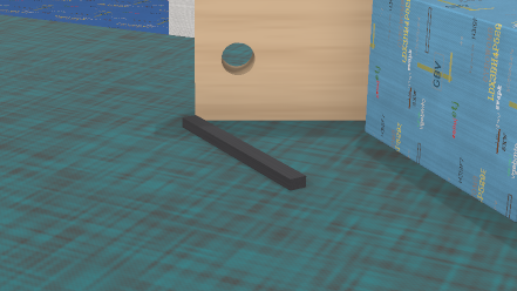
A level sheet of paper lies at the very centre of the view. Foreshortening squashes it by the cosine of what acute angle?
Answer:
70 deg
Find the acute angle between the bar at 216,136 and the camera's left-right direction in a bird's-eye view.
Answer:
57 deg
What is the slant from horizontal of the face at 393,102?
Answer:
90 deg
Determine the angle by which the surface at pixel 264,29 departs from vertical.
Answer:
0 deg
